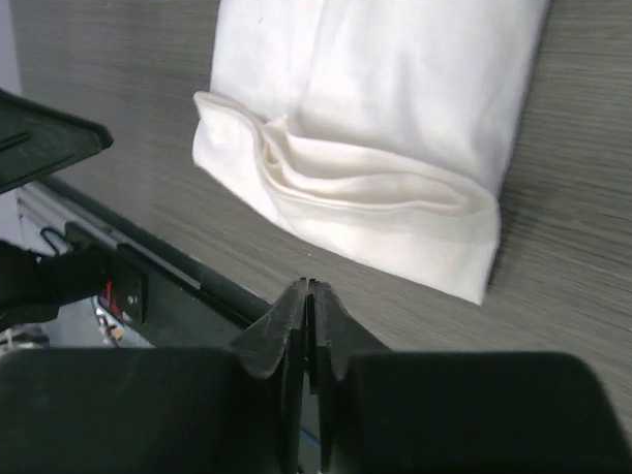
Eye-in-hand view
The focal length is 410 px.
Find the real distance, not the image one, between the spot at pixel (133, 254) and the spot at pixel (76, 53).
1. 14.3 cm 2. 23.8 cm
2.
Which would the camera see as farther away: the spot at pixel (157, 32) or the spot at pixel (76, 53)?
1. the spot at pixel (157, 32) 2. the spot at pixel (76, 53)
2.
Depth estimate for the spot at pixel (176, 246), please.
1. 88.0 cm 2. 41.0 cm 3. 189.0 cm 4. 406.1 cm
2.
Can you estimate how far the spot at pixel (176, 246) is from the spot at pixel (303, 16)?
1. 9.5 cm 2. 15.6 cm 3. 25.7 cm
3.
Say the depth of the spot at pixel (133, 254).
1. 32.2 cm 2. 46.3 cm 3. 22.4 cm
2.
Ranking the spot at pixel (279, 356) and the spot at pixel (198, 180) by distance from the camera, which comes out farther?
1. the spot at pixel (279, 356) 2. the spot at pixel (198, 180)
2.
